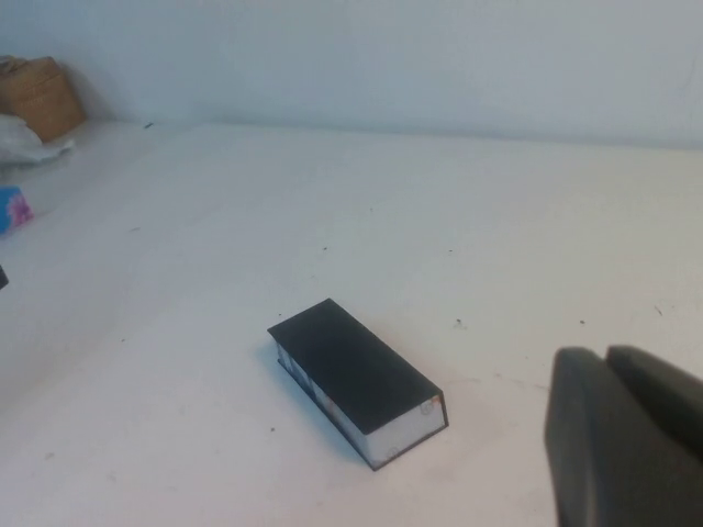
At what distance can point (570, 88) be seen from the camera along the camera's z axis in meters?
0.79

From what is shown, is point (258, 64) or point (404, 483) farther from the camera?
point (258, 64)

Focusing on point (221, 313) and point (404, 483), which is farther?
point (221, 313)

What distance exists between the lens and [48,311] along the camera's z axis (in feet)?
2.56

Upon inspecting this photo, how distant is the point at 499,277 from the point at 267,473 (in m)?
0.30

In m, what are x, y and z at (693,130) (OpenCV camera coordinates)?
(0.378, -0.163, 0.739)

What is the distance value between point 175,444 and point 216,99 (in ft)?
2.48

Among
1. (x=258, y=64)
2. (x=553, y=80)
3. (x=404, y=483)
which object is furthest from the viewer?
(x=258, y=64)

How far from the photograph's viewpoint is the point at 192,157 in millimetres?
1106

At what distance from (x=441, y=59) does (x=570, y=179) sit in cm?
23.2

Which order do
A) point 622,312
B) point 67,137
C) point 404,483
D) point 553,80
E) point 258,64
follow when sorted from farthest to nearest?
point 67,137, point 258,64, point 553,80, point 622,312, point 404,483

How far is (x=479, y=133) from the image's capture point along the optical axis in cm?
90.2

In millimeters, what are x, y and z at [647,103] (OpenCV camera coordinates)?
(331, -194, 747)

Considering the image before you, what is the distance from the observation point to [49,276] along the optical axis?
0.86 m

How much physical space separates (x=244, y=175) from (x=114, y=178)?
25.4cm

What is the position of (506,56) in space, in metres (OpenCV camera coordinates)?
(0.189, -0.266, 0.806)

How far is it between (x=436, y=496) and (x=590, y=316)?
0.737 feet

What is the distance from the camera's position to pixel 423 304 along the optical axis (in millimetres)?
645

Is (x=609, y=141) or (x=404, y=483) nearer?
(x=404, y=483)

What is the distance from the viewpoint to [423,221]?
0.77 m

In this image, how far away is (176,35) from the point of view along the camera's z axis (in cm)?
110.7

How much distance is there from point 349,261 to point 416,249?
0.245ft

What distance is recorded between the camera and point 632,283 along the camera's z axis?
1.985ft
